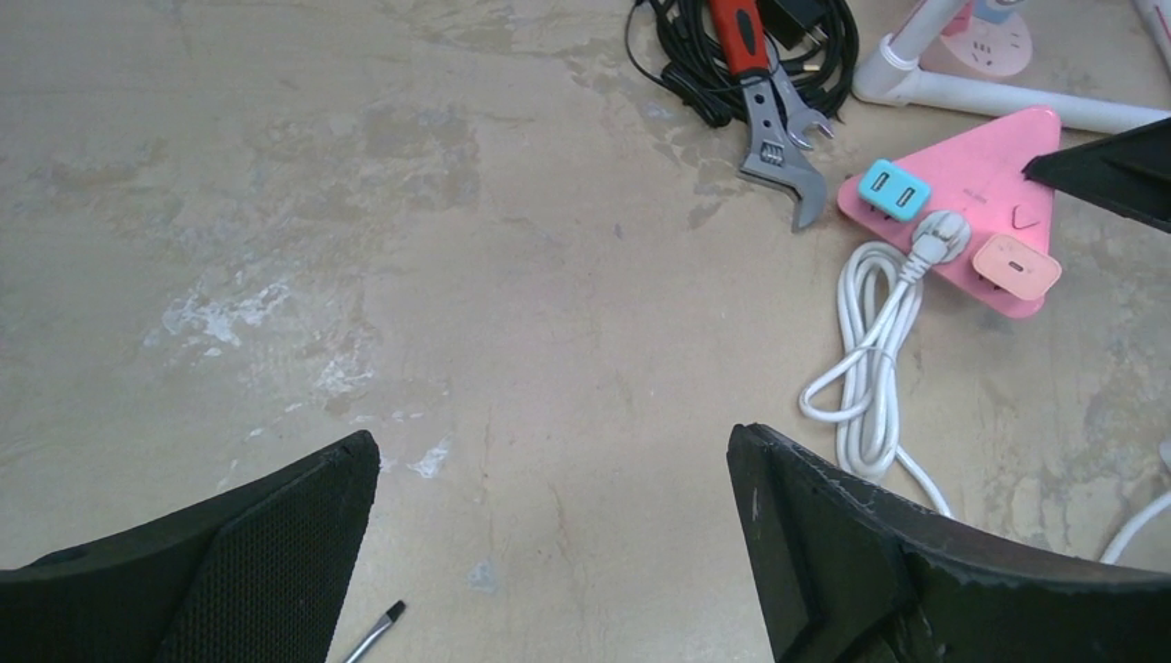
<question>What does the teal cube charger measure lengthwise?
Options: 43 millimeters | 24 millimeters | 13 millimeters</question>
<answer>43 millimeters</answer>
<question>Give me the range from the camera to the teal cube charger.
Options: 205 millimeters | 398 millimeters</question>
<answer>398 millimeters</answer>
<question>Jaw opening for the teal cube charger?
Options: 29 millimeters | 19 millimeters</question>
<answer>29 millimeters</answer>
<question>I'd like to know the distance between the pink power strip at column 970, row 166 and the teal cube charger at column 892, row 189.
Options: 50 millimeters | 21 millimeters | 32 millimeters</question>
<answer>50 millimeters</answer>
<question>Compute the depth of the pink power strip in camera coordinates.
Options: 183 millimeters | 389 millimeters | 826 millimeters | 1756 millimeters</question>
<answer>389 millimeters</answer>
